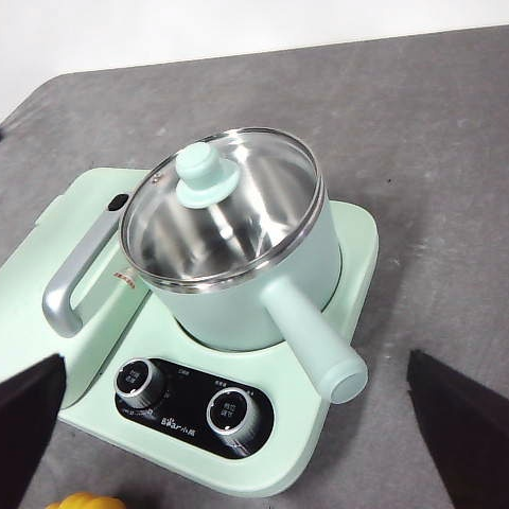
1. Is the small mint-green knob seen at (x=210, y=177) within a radius of 100 millimeters around the gripper fingertips?
no
